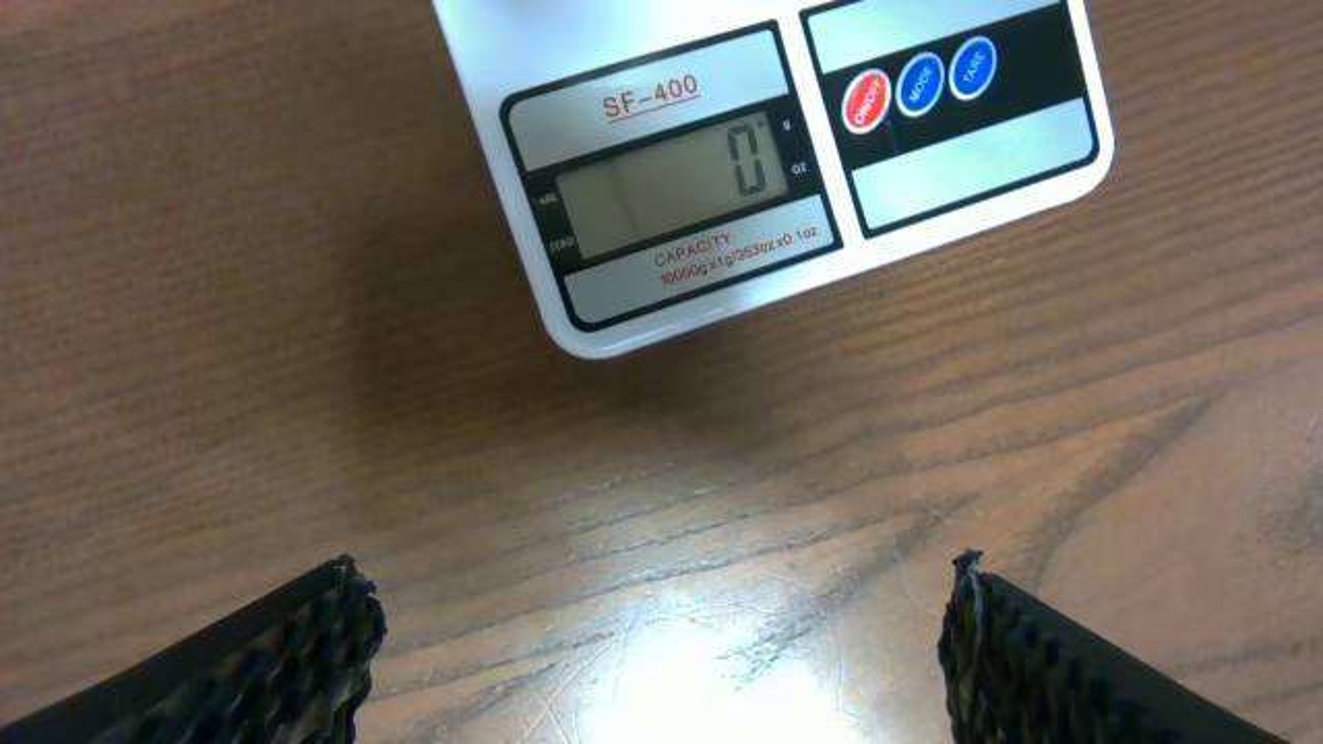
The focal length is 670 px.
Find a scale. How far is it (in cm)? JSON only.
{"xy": [747, 145], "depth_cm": 15.7}
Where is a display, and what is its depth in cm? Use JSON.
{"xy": [705, 174], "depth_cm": 15.6}
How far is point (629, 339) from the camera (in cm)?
15.7
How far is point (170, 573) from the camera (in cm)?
15.7
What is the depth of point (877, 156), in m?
0.161
